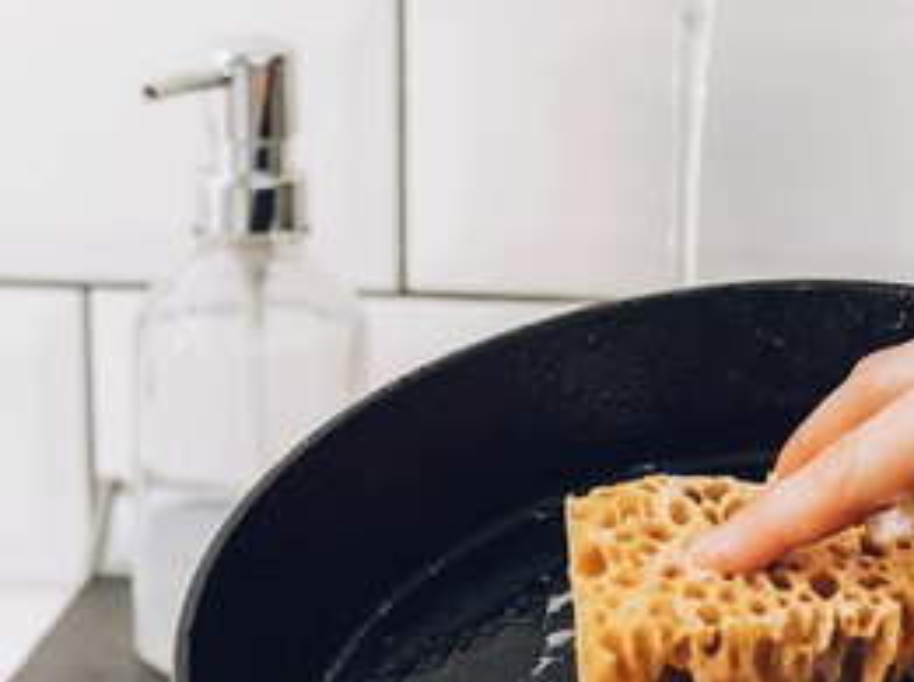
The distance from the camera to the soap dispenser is 1037 mm.
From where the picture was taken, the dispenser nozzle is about 984 mm away.
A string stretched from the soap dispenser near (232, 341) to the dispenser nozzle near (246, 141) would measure 76 mm.
